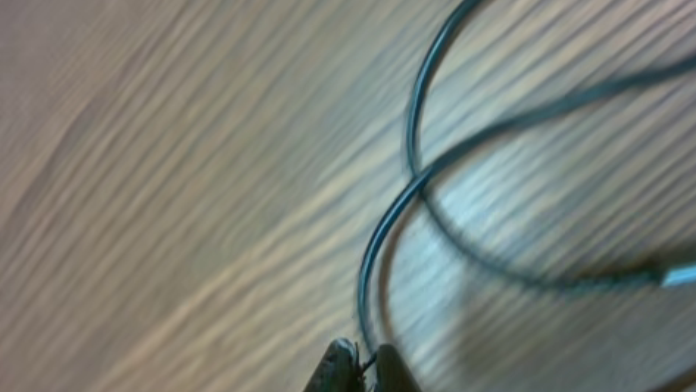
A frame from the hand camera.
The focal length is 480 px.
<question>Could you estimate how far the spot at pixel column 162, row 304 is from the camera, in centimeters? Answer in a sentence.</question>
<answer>The camera is separated from the spot at pixel column 162, row 304 by 24 cm.</answer>
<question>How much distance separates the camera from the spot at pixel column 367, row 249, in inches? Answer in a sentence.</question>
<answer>The spot at pixel column 367, row 249 sits 8 in from the camera.</answer>
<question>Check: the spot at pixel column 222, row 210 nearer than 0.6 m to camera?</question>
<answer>yes</answer>
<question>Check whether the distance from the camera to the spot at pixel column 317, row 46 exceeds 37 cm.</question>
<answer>no</answer>
